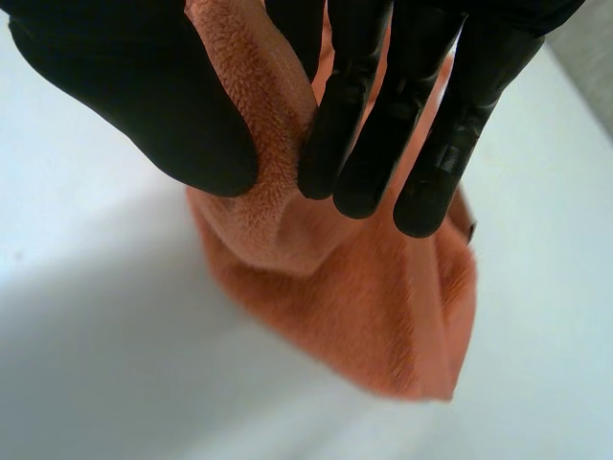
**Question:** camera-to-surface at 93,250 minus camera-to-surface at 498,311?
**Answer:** -109 millimeters

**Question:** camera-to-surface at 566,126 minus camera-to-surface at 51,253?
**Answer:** 313 millimeters

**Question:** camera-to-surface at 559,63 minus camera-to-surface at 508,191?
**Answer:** 189 millimeters

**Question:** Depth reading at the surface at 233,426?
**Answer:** 212 millimeters

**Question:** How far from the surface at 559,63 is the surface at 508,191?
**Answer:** 345 millimeters

